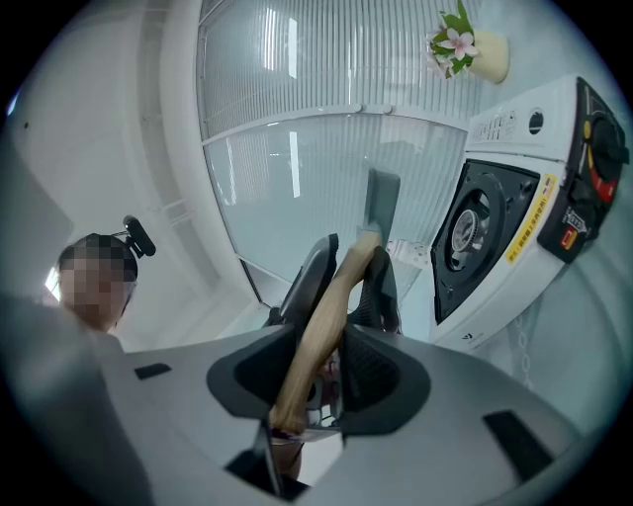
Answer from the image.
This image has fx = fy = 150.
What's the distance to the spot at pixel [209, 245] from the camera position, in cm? The camera is 190.4 cm from the spot at pixel [209, 245].
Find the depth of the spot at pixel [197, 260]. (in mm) It's roughly 2062 mm from the lens.
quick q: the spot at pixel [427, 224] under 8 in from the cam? no
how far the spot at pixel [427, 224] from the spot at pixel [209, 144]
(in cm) approx 148.5 cm
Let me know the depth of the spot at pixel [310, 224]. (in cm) That's 80.0 cm.
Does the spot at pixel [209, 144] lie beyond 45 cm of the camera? yes
